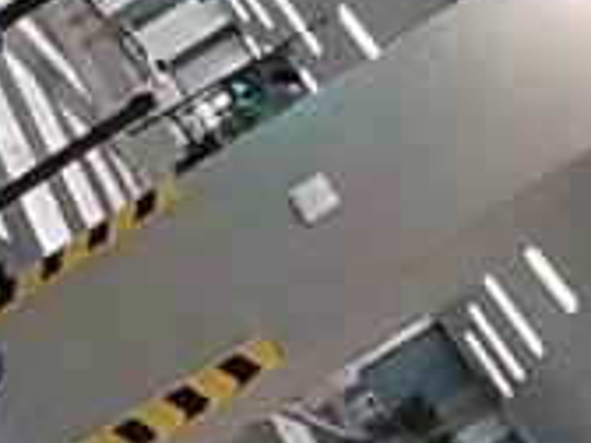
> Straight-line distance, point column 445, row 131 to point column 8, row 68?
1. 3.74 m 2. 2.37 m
1
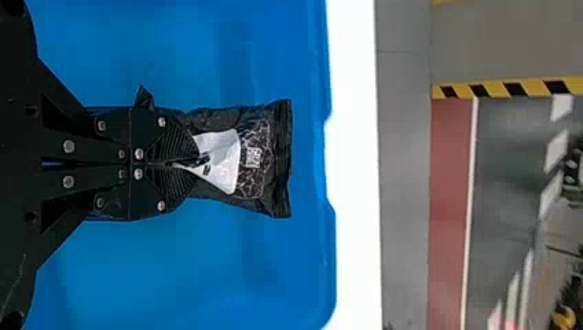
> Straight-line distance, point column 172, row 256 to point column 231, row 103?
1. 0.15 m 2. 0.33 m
1
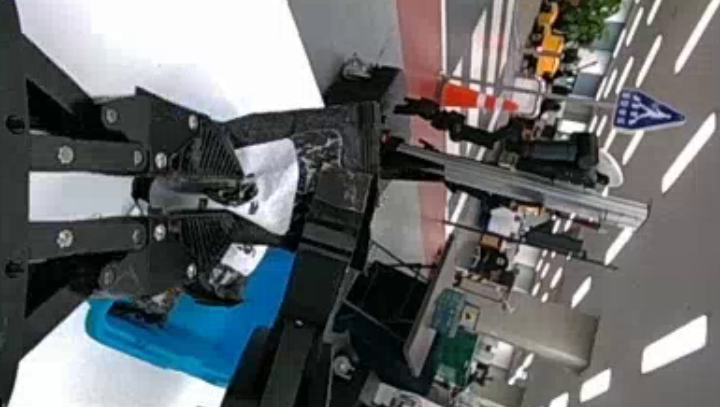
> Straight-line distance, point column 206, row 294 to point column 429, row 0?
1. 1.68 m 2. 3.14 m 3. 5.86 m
2
